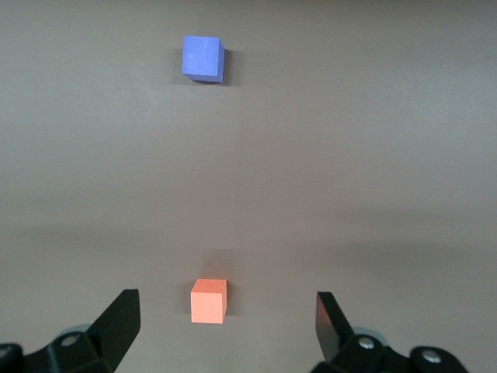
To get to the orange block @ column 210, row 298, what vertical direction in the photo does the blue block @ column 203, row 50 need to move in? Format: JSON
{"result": "down"}
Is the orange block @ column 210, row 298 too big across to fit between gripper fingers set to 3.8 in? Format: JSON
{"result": false}
